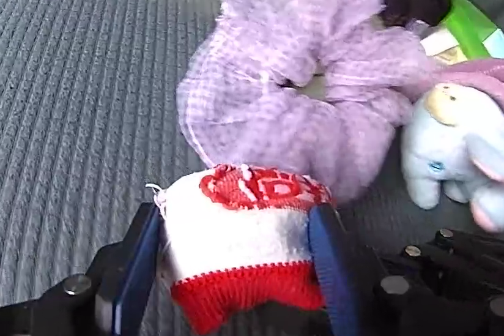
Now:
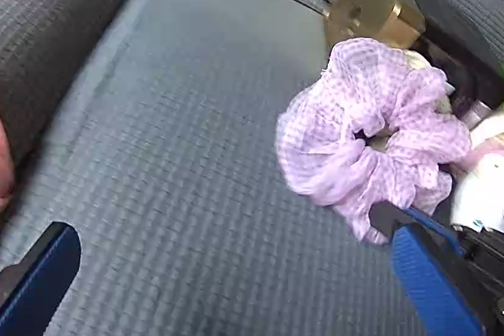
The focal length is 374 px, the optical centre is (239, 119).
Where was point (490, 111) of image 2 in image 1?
[430, 28]
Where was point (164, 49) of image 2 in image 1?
[13, 22]
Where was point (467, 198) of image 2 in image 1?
[423, 140]
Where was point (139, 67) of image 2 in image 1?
out of view
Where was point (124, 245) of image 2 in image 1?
hidden
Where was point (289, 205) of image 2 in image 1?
hidden
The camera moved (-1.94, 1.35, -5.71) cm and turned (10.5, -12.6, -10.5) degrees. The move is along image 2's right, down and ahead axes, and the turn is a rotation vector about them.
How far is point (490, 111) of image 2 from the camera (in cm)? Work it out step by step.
Same point in image 1: (430, 28)
Lens distortion: too large to triangulate
Estimated depth: about 29.4 cm
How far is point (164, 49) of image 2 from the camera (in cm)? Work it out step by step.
Same point in image 1: (13, 22)
Lens distortion: too large to triangulate
Estimated depth: about 25.6 cm
